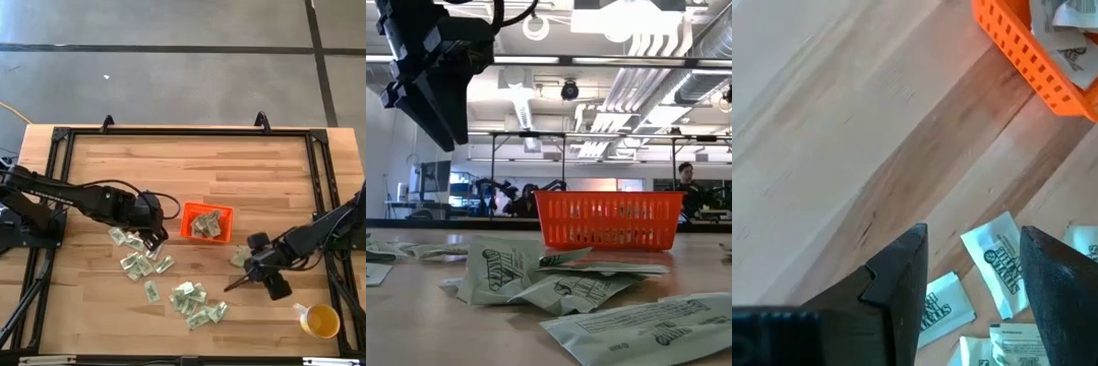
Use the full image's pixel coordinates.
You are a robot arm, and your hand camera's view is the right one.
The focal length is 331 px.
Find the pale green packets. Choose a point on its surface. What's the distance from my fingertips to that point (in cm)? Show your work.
Where the fingertips would meet: pixel (979, 244), depth ≈ 11.0 cm
Pale green packets: pixel (999, 267), depth ≈ 21.2 cm
Ahead = object depth - fingertip depth = 21.2 - 11.0 = 10.2 cm
Right of the fingertips ≈ 2.3 cm
Down from the fingertips ≈ 3.3 cm
Straight-line distance = sqrt(ahead^2 + right^2 + down^2) = sqrt(10.2^2 + 2.3^2 + 3.3^2) = 11.0 cm
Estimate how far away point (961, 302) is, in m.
0.211
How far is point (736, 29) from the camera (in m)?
0.206
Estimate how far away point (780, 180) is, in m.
0.206
